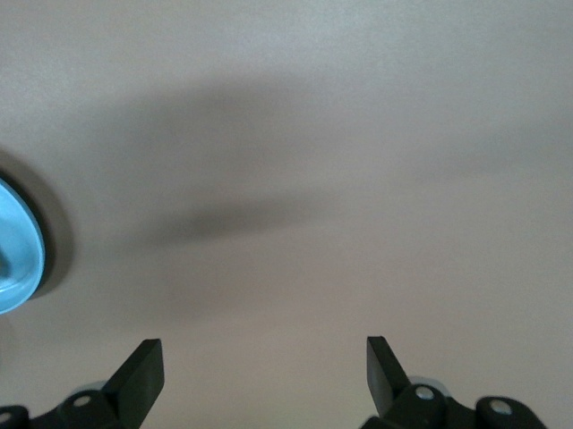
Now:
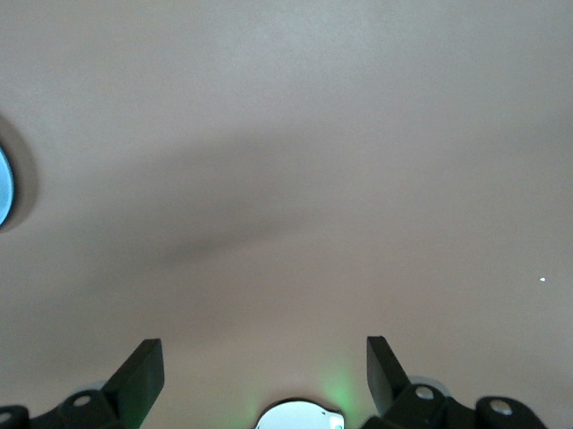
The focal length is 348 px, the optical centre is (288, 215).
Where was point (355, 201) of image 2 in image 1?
[451, 290]
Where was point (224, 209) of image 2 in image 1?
[293, 291]
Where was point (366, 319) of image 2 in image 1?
hidden
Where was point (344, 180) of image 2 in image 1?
[442, 268]
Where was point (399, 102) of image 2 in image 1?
[529, 184]
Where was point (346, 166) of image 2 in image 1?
[448, 253]
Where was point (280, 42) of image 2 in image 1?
[394, 104]
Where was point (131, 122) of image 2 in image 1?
[191, 189]
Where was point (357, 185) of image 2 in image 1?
[457, 274]
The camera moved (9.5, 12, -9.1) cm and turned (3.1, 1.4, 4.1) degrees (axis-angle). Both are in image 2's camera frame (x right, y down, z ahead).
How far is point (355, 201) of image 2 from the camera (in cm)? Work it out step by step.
In image 1: (451, 290)
Lens distortion: small
With the camera's turn undone = (451, 290) rotated by (-3.1, -1.4, -4.1) degrees = (448, 297)
Shift in y = 297 - 201 = 96 px
Pixels from centre = 297 - 215 = 82 px
Depth = (focal length * move down - pixels from centre * move ahead) / shift = (348 * 12 - 82 * (-9.1)) / 96 = (4176 - (-746.2)) / 96 = 4922.2 / 96 = 51.3 cm
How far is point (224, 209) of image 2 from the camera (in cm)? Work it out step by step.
In image 1: (293, 291)
Lens distortion: small
With the camera's turn undone = (293, 291) rotated by (-3.1, -1.4, -4.1) degrees = (291, 311)
Shift in y = 311 - 209 = 102 px
Pixels from centre = 311 - 215 = 96 px
Depth = (focal length * move down - pixels from centre * move ahead) / shift = (348 * 12 - 96 * (-9.1)) / 102 = (4176 - (-873.6)) / 102 = 5049.6 / 102 = 49.5 cm
